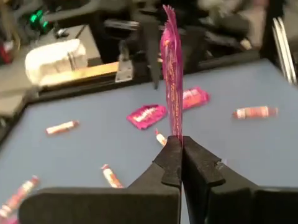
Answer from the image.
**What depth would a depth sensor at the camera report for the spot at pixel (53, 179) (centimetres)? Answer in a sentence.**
The spot at pixel (53, 179) sits about 40.0 centimetres away.

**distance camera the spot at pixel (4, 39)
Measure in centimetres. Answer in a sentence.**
That's 376.2 centimetres.

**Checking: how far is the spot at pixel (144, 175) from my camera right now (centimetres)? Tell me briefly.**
Looks like 6.6 centimetres.

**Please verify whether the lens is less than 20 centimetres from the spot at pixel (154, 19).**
No.

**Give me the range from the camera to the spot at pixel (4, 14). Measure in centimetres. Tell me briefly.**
About 365.3 centimetres.

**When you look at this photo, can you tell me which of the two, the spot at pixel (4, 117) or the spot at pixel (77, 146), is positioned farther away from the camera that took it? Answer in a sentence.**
The spot at pixel (4, 117) is more distant.

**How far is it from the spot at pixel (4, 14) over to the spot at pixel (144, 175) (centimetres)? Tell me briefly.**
About 470.3 centimetres.

